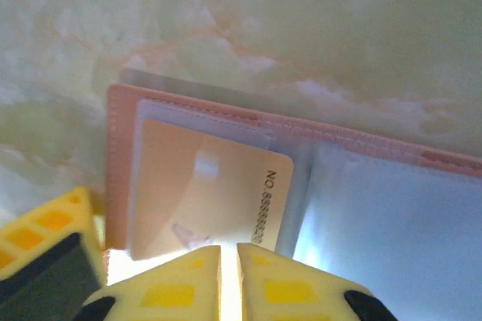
What is the depth gap between the gripper fingertips and the card holder at (x=119, y=167), along the approach direction only? Report lengths in cm. Return JSON.
=> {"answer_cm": 4.0}
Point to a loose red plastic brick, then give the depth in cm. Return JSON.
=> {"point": null, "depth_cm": null}
